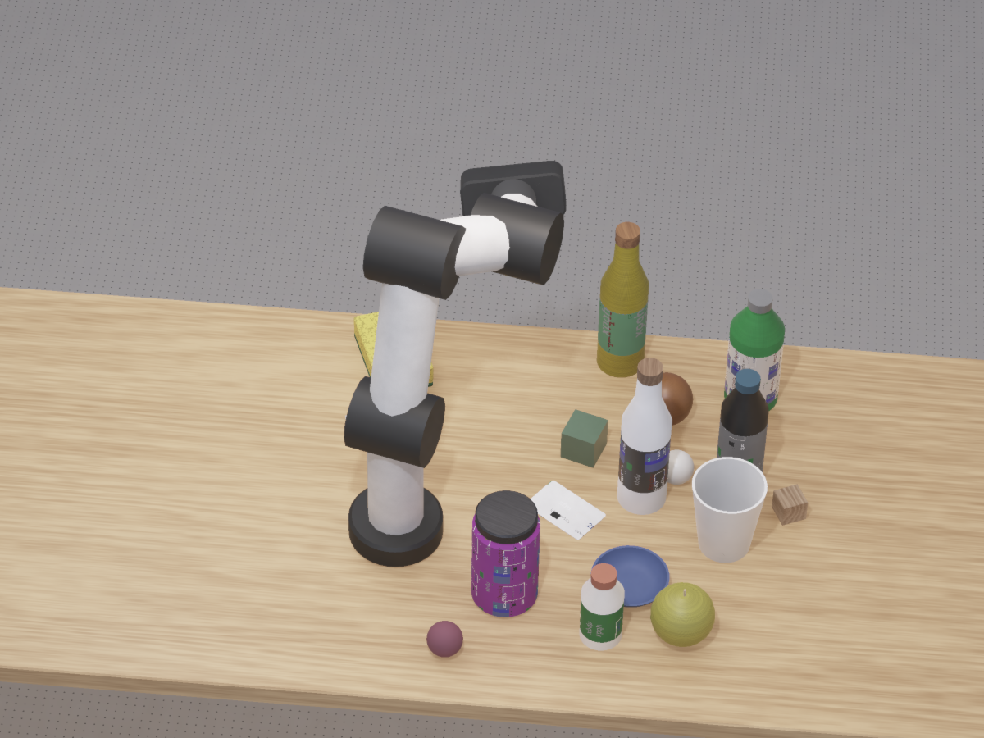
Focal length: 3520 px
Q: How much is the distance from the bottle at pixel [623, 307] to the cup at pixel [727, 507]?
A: around 0.29 meters
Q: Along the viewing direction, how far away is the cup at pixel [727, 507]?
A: around 4.25 meters
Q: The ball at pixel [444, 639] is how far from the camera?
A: around 4.09 meters
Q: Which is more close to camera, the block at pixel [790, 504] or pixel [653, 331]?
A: the block at pixel [790, 504]
